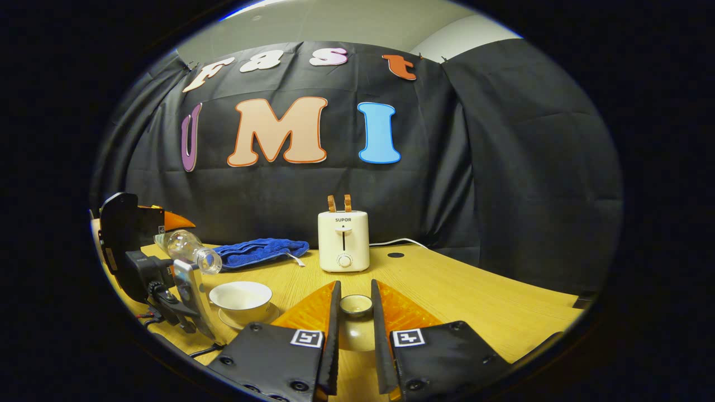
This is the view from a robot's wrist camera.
In terms of distance from the camera, by what margin does the cream toaster at (343, 240) exceed the wooden table at (458, 301), in centimetres? Answer in JSON.
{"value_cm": 19.0}
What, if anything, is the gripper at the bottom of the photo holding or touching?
A small cup is between its fingers, though it isn't clear whether they are gripping it.
Which is nearer in depth, pixel (340, 161) or the point at (242, 297)? Answer in JSON.
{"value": "point at (242, 297)"}
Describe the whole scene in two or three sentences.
A fisheye view shows a yellowish wooden table with a cream toaster, a white bowl, a clear plastic bottle, a blue cloth and a small cup. Behind it hangs a black curtain with colourful letters spelling "Fast UMI". A black and orange gripper reaches in from the bottom, and another device like it stands on the left.
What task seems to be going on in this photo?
The gripper seems to be picking up or setting down a small cup on the table.
What's the extra depth of the folded blue towel at (258, 252) beyond the point at (355, 305), in centimetres? Answer in JSON.
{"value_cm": 36.2}
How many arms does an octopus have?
Eight arms
